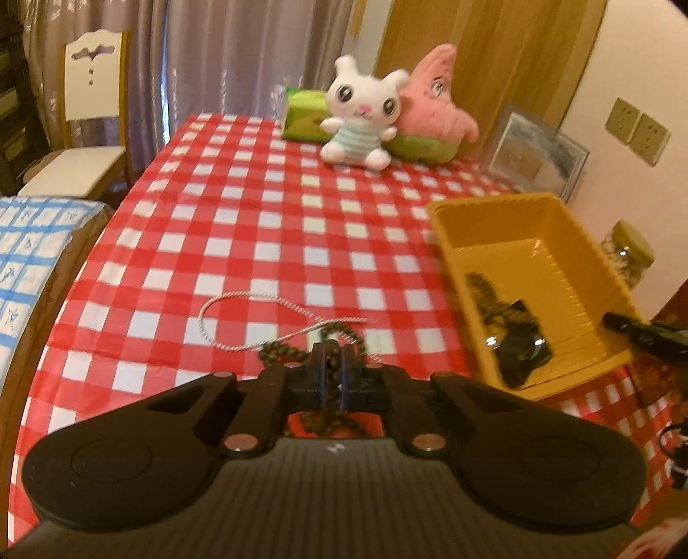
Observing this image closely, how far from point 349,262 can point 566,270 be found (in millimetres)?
286

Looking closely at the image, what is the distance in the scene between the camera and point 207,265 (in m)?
0.30

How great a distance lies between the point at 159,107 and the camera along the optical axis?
1201mm

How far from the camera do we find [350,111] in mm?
445

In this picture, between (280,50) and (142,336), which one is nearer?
(142,336)

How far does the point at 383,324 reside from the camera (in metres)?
0.30

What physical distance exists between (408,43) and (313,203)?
0.39 meters

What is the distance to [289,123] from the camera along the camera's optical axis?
0.50 m

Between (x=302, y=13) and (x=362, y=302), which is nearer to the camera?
(x=362, y=302)

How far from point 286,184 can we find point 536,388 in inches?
15.22

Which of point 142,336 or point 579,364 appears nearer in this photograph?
point 142,336

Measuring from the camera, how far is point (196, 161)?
16.93 inches

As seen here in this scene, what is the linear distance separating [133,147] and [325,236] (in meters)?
1.52

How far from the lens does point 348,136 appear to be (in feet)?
1.55

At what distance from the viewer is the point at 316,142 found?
21.41 inches

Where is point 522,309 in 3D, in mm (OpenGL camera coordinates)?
(197, -40, -296)

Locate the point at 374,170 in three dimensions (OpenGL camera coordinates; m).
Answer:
(0.065, 0.171, -0.517)

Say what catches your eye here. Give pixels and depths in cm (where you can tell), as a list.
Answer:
- green pack (303,114): 49.1 cm
- white chair (86,125)
